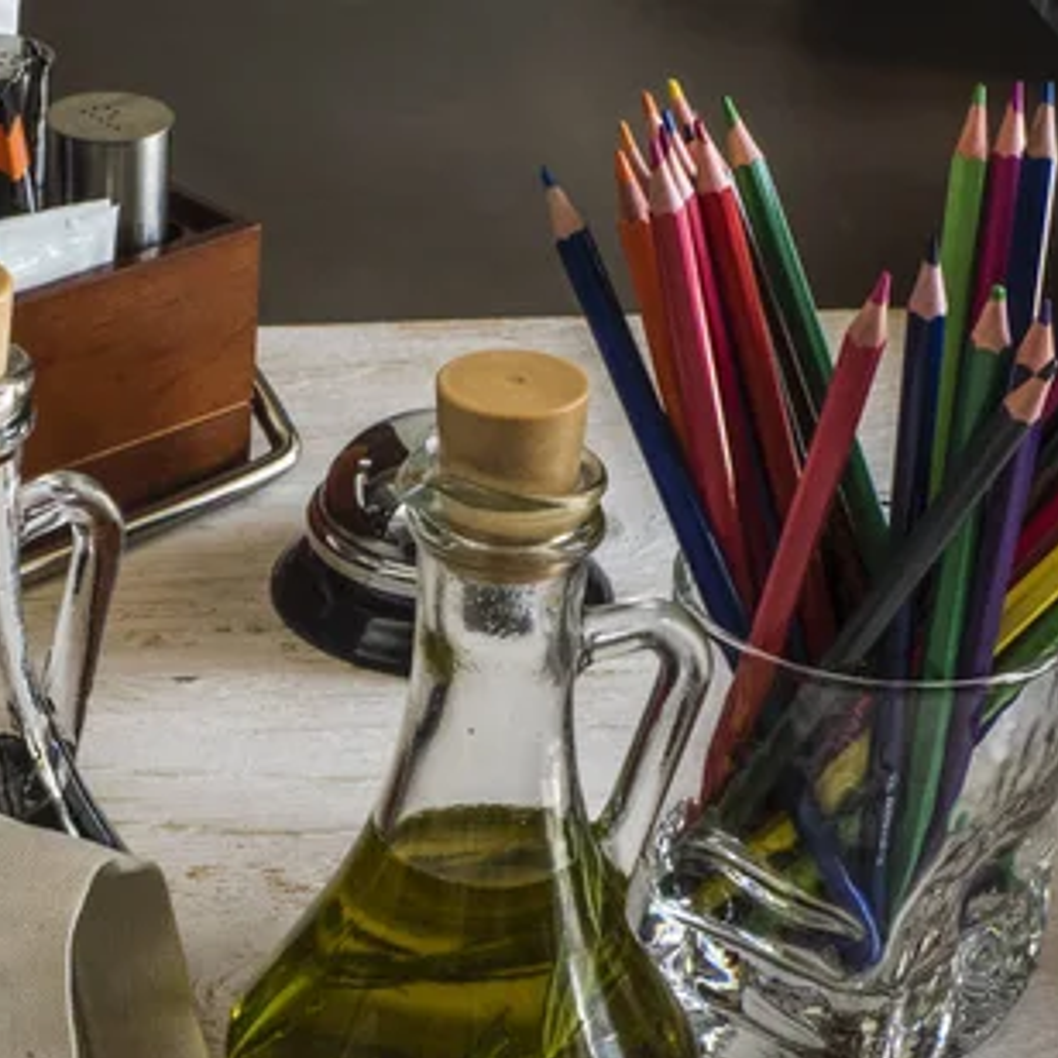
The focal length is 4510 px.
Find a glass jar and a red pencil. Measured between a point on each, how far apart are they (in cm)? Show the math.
Glass jar: at (857, 877), depth ≈ 97.7 cm
Red pencil: at (802, 534), depth ≈ 94.3 cm
Difference across the image ≈ 7.2 cm
Depth difference = 97.7 − 94.3 = 3.4 cm
Straight-line distance = √(difference across the image² + depth difference²) = √(7.2² + 3.4²) = 8.0 cm
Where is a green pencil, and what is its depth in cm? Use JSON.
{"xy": [949, 595], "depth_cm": 94.4}
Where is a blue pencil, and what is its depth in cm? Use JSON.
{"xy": [644, 407], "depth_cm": 96.9}
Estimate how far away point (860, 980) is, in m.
0.99
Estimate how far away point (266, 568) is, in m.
1.22
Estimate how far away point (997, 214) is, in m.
0.94
